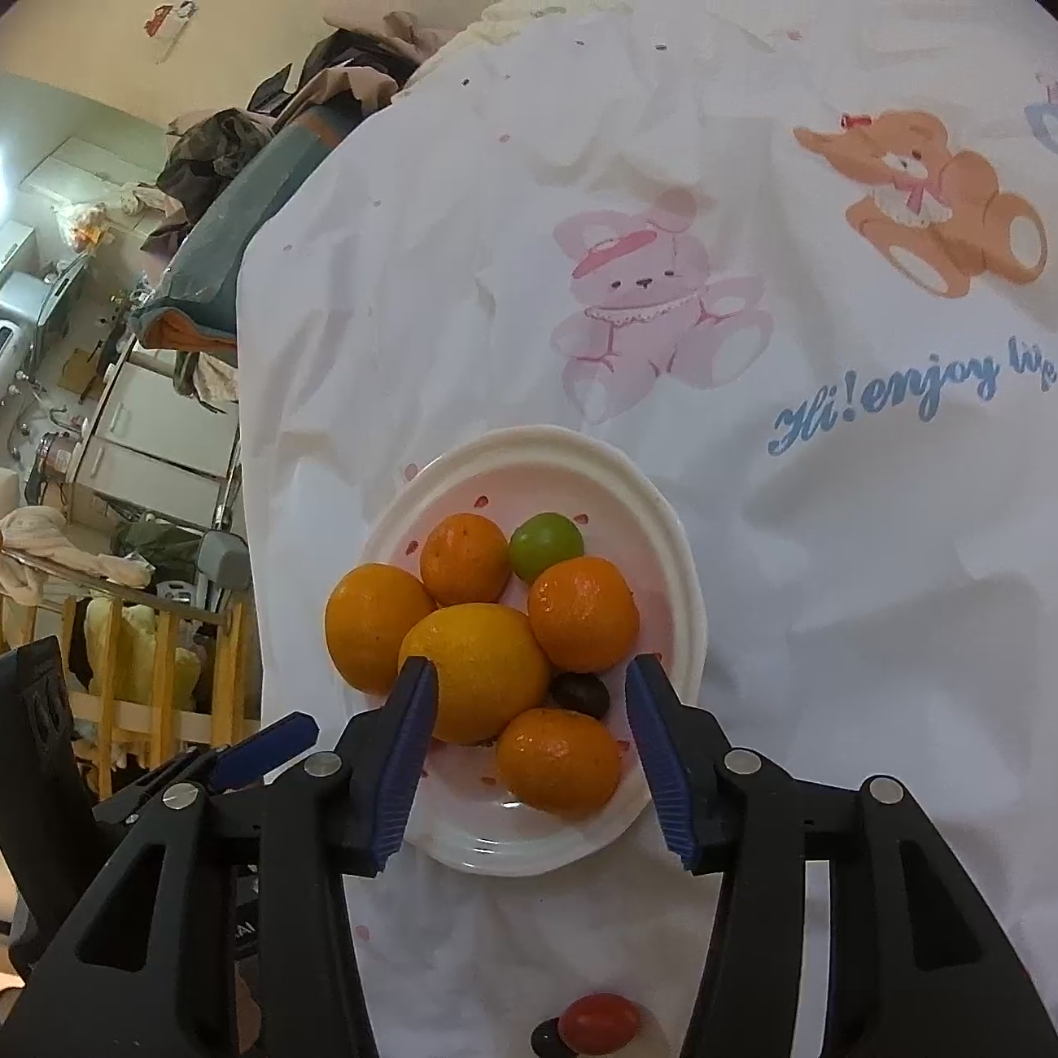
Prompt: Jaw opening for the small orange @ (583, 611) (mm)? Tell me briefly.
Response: Edge to edge, the small orange @ (583, 611) spans 37 mm.

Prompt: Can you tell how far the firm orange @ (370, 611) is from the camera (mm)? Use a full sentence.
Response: The camera's distance to the firm orange @ (370, 611) comes out to 209 mm.

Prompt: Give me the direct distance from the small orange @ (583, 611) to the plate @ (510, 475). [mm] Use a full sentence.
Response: The small orange @ (583, 611) and the plate @ (510, 475) sit about 88 mm from each other.

